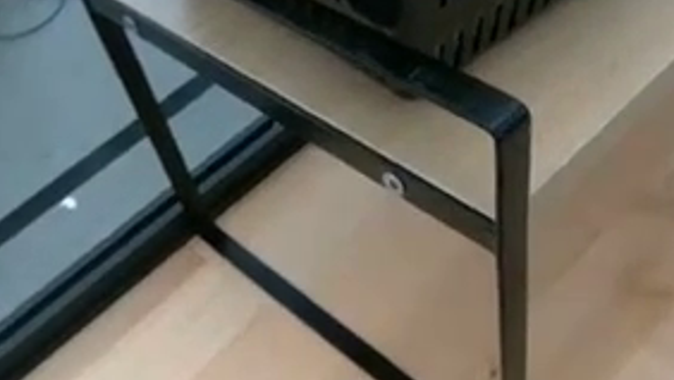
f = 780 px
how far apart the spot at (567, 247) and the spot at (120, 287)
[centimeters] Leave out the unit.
22

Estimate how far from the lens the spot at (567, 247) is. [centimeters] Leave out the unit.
36

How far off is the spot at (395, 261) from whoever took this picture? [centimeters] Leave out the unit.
37

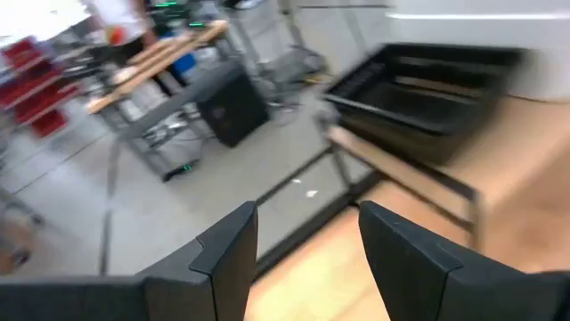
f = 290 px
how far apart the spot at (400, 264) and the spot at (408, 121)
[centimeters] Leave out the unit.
19

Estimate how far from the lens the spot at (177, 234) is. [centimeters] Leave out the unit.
205

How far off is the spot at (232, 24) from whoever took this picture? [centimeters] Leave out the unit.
294

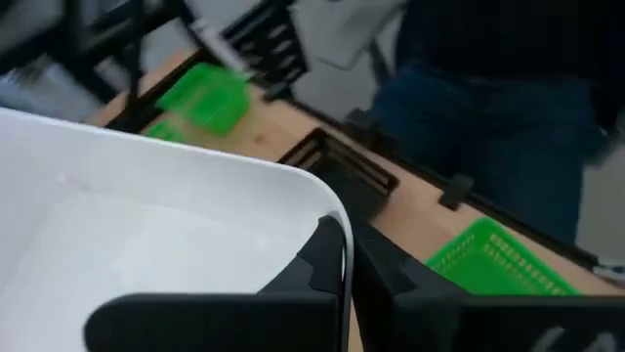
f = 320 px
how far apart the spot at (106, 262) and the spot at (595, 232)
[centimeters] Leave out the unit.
112

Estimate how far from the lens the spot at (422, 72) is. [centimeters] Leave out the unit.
69

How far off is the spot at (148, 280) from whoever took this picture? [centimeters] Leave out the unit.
15

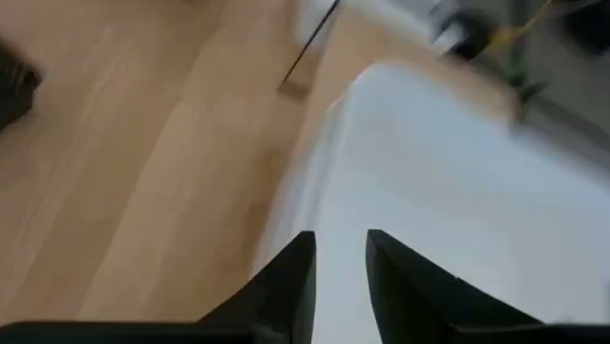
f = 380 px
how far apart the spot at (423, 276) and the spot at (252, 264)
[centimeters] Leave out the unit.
31

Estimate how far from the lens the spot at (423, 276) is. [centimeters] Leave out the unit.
7

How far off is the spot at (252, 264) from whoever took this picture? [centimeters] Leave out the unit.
37

